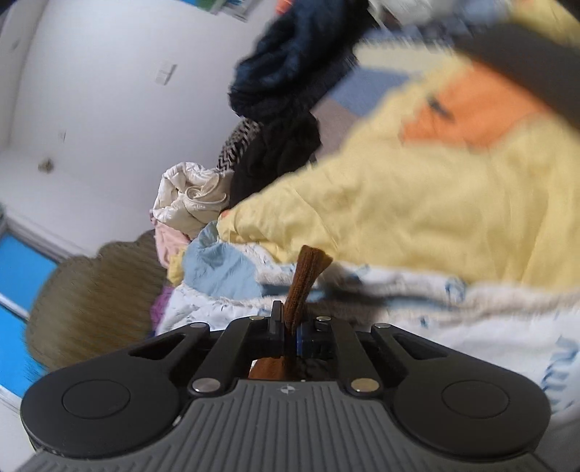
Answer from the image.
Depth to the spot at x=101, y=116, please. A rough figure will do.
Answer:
1.5 m
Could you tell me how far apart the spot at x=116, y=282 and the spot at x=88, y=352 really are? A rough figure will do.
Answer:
0.5 m
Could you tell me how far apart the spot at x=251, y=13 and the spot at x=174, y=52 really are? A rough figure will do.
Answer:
0.6 m
